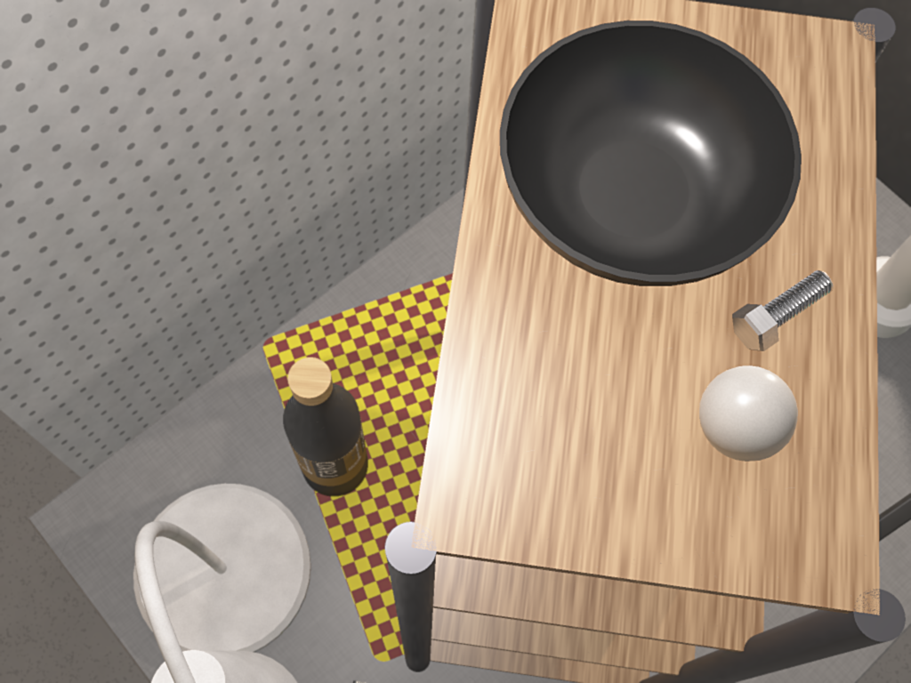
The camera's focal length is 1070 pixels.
| d(the bottle seen at (325, 429), the ball seen at (748, 413)) | 433 millimeters |
| which farther the ball seen at (748, 413) or the bowl seen at (649, 153) | the bowl |
| direct distance the point at (870, 196)–the bolt seen at (777, 311) | 88 millimeters |
| the bolt seen at (777, 311) depth from viewpoint | 472 millimeters |
| spatial distance the point at (750, 663) to the bowl seen at (649, 153) | 282 millimeters |
| the bottle seen at (325, 429)/the point at (679, 496) farther from lens | the bottle seen at (325, 429) |
| the point at (870, 196) z-depth | 511 millimeters |
| the point at (785, 79) distance from viewpoint | 534 millimeters |
